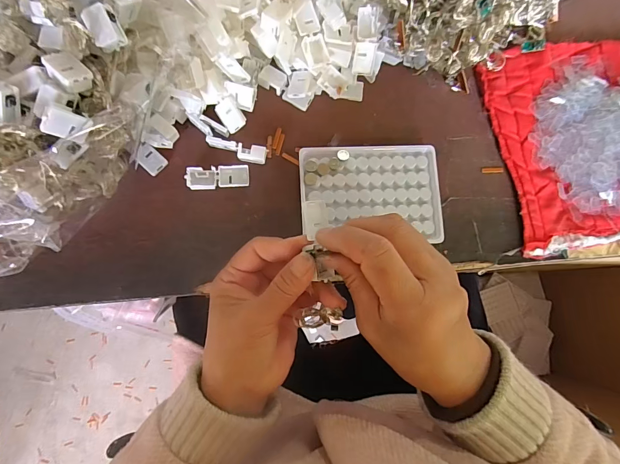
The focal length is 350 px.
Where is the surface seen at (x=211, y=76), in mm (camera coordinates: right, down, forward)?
(-85, -134, 304)

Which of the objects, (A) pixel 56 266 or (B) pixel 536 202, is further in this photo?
(B) pixel 536 202

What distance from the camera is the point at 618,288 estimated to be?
78.9cm

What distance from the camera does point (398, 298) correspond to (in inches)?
7.37

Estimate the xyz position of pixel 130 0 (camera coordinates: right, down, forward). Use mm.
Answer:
(-136, -176, 268)

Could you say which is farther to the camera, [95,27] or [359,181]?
[359,181]

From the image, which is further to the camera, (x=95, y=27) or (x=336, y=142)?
(x=336, y=142)

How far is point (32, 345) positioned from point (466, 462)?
1.147m

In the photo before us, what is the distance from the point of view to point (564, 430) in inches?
9.66

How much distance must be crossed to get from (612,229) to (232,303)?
0.369 m

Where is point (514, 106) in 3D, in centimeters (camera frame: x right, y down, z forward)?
(20.7, -12.7, 35.8)

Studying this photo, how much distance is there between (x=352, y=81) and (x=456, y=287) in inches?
9.41

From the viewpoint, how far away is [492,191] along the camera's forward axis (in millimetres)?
353

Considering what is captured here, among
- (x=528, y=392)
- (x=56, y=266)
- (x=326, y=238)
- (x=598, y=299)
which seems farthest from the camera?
(x=598, y=299)

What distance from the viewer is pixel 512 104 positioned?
14.09 inches

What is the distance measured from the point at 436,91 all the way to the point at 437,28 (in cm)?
6.5

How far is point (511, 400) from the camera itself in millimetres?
227

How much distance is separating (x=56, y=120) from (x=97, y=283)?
0.470 ft

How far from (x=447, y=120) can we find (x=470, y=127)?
0.078 ft

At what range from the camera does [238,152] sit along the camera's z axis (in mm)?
321

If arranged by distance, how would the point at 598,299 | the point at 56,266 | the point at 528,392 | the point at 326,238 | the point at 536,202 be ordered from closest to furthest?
the point at 326,238 < the point at 528,392 < the point at 56,266 < the point at 536,202 < the point at 598,299

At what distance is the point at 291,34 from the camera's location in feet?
1.032

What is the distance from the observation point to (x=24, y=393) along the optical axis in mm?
945
